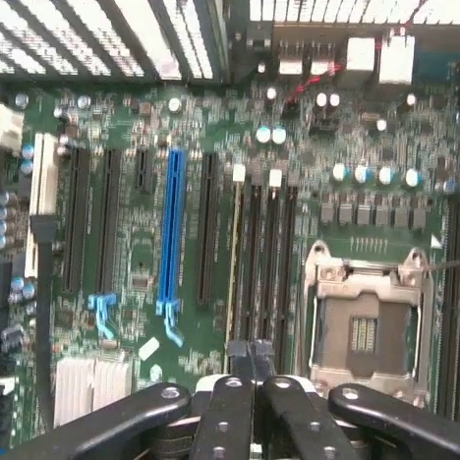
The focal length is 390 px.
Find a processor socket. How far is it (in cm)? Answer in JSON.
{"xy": [373, 319], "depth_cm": 22.3}
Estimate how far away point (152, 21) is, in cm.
16.9
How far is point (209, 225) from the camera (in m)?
0.229
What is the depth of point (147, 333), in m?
0.237
